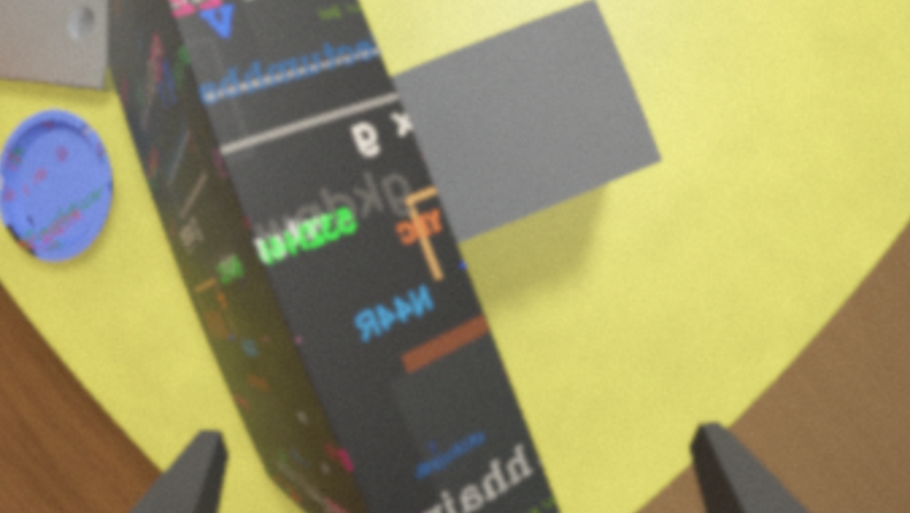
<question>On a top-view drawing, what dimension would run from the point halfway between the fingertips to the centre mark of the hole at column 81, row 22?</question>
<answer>19 centimetres</answer>
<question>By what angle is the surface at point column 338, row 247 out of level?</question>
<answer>33 degrees</answer>
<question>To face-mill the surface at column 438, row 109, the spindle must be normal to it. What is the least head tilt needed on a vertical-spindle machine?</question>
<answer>0 degrees</answer>
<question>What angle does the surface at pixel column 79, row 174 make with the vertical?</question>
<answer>90 degrees</answer>
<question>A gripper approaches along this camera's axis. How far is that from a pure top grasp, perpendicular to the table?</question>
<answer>6 degrees</answer>
